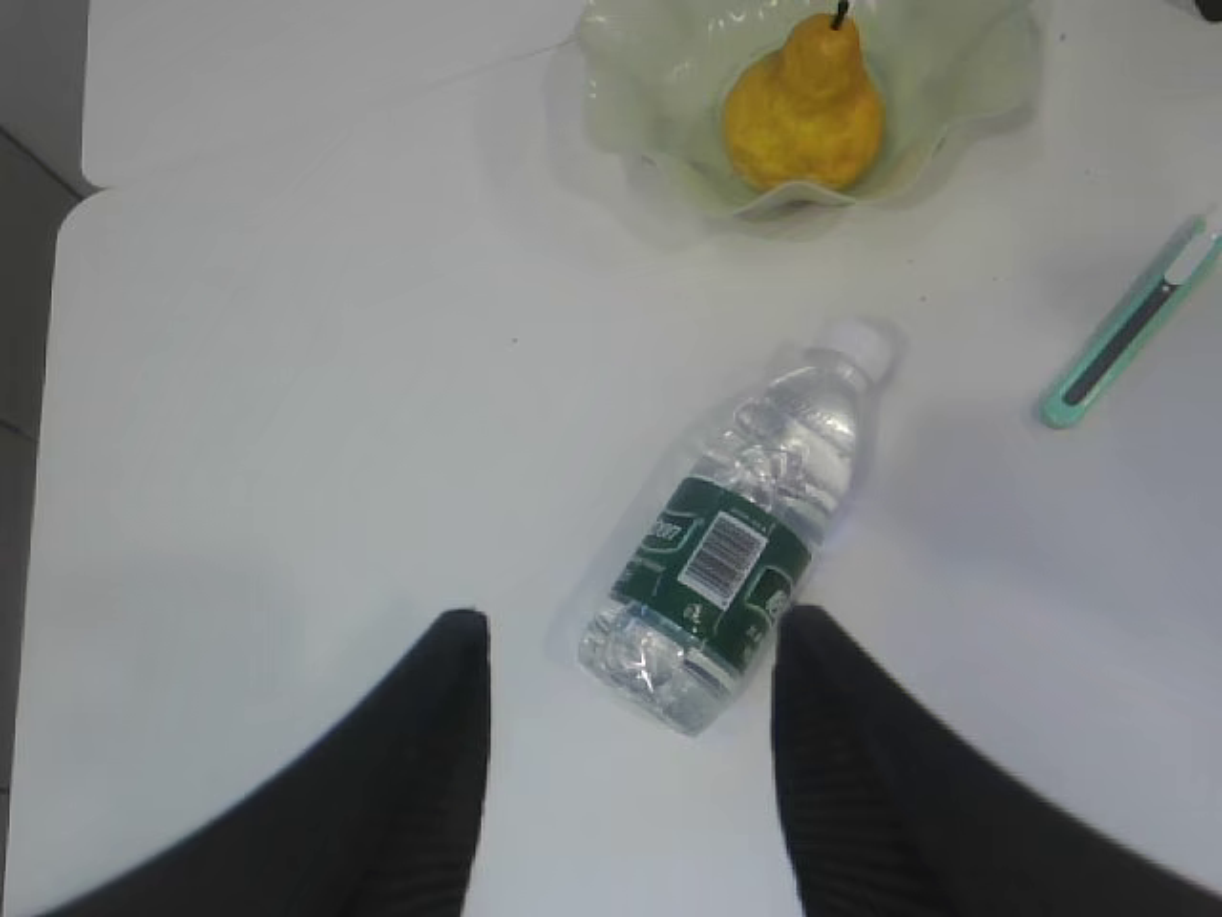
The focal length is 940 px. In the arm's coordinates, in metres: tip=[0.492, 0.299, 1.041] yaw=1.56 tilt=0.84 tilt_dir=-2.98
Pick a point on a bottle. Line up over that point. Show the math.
Bottle: pixel (676, 635)
Where the gripper would land: (752, 816)
Gap right in the image ~ -0.021 m
Gap up in the image ~ 0.056 m
Image right, in the arm's axes = (cos(yaw), sin(yaw)) = (cos(1.56), sin(1.56)) = (0.011, 1.000)
Image up, in the arm's axes = (-sin(yaw), cos(yaw)) = (-1.000, 0.011)
Move = gap right * image right + gap up * image up = -0.021 * (0.011, 1.000) + 0.056 * (-1.000, 0.011) = (-0.056, -0.020) m
Target = tip + move = (0.492, 0.299) + (-0.056, -0.020) = (0.436, 0.279) m
Length of the move = sqrt((-0.056)**2 + (-0.020)**2) = 0.059 m
Lined up before the move (within 0.02 m)? 0.059 >= 0.02, so no
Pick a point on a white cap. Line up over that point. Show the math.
White cap: pixel (860, 339)
Where the gripper would land: (752, 816)
Gap right in the image ~ 0.057 m
Gap up in the image ~ 0.179 m
Image right, in the arm's axes = (cos(yaw), sin(yaw)) = (cos(1.56), sin(1.56)) = (0.011, 1.000)
Image up, in the arm's axes = (-sin(yaw), cos(yaw)) = (-1.000, 0.011)
Move = gap right * image right + gap up * image up = 0.057 * (0.011, 1.000) + 0.179 * (-1.000, 0.011) = (-0.178, 0.059) m
Target = tip + move = (0.492, 0.299) + (-0.178, 0.059) = (0.314, 0.358) m
Length of the move = sqrt((-0.178)**2 + 0.059**2) = 0.188 m
Lined up before the move (within 0.02 m)? 0.188 >= 0.02, so no
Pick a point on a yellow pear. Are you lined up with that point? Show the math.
Yellow pear: pixel (804, 113)
Where the gripper would land: (752, 816)
Gap right in the image ~ 0.043 m
Gap up in the image ~ 0.286 m
Image right, in the arm's axes = (cos(yaw), sin(yaw)) = (cos(1.56), sin(1.56)) = (0.011, 1.000)
Image up, in the arm's axes = (-sin(yaw), cos(yaw)) = (-1.000, 0.011)
Move = gap right * image right + gap up * image up = 0.043 * (0.011, 1.000) + 0.286 * (-1.000, 0.011) = (-0.286, 0.046) m
Target = tip + move = (0.492, 0.299) + (-0.286, 0.046) = (0.206, 0.345) m
Length of the move = sqrt((-0.286)**2 + 0.046**2) = 0.290 m
Lined up (within 0.02 m)? 0.290 >= 0.02, so no
